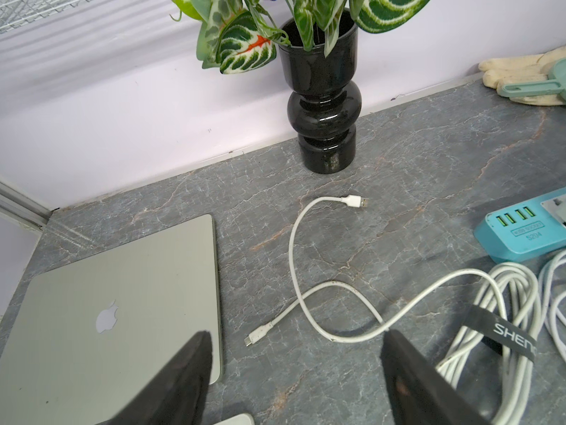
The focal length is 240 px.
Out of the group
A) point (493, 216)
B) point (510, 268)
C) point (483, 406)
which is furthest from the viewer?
point (493, 216)

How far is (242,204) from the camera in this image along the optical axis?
392 millimetres

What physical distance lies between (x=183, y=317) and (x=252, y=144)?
0.313 meters

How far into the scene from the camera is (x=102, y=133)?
419mm

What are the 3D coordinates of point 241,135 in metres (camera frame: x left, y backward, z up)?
(0.081, -0.472, 0.144)

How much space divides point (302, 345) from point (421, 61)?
19.34 inches

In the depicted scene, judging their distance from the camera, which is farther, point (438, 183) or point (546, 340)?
point (438, 183)

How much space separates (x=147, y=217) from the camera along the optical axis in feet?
1.396

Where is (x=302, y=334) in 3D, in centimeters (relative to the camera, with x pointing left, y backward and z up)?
(-2.2, -26.9, -12.9)

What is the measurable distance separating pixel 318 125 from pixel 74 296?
41.6 centimetres

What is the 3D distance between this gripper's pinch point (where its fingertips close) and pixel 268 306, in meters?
0.209

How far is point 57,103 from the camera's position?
0.374 metres

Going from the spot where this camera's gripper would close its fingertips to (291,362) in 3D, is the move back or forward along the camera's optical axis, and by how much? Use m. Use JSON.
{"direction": "forward", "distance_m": 0.162}

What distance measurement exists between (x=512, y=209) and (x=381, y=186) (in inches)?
5.76

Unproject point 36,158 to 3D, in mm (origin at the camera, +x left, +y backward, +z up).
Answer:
(434, -430, 89)

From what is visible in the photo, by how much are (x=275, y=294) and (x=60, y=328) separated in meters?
0.299

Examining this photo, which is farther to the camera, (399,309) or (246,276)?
(246,276)

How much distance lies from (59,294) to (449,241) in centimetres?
54.8

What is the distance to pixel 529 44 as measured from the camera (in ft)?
1.426

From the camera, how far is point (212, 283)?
31.5 cm

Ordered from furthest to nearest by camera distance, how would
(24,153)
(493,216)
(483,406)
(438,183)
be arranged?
(24,153) → (438,183) → (493,216) → (483,406)

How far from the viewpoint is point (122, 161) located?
463mm

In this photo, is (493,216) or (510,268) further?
(493,216)

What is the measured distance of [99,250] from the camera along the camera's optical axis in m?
0.410

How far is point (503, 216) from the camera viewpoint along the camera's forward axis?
0.830ft

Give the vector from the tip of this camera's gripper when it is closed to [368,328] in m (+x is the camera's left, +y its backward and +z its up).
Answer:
(-0.091, -0.161, -0.068)

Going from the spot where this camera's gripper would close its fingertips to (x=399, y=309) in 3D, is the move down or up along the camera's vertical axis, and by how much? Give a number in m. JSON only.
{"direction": "down", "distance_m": 0.050}
